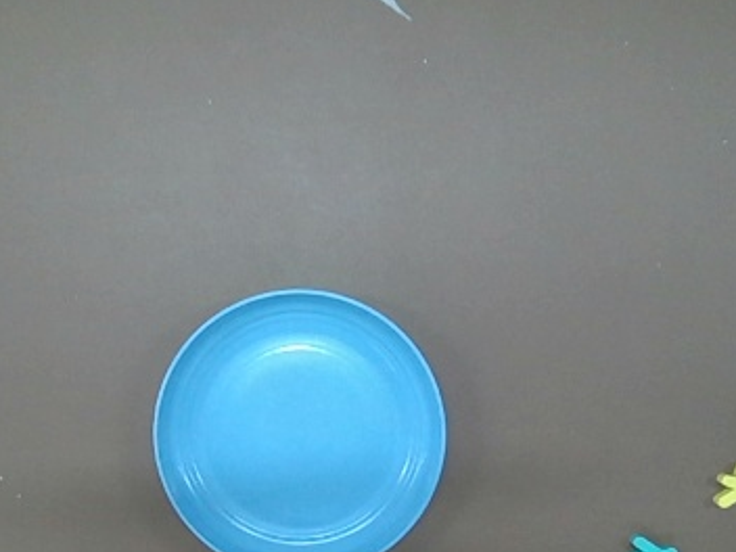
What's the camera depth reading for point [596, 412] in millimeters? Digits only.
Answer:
579
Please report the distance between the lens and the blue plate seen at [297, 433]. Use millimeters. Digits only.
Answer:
554
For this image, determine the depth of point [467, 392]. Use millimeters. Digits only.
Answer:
572
